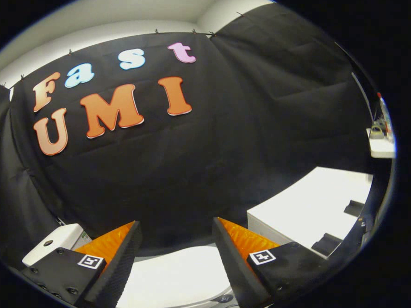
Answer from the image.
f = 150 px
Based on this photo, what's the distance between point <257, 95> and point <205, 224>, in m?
About 1.248 meters

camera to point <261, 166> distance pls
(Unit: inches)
About 46.0 inches

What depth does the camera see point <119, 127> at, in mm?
About 795 millimeters

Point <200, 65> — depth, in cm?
About 110.2 centimeters

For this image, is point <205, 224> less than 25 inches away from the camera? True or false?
False

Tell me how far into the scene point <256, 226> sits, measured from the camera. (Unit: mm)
About 459 millimeters

